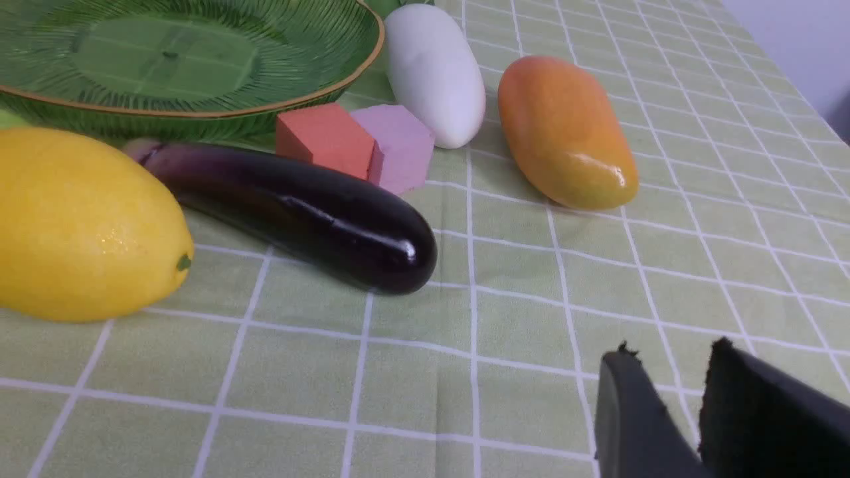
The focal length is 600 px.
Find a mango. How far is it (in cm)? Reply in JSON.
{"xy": [564, 133], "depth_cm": 32.2}
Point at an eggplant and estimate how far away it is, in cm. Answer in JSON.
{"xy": [291, 212], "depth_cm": 25.3}
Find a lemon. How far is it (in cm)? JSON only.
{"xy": [80, 225], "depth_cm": 19.0}
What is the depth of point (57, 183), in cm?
19.2
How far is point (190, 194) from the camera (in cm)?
26.5
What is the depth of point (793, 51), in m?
0.82
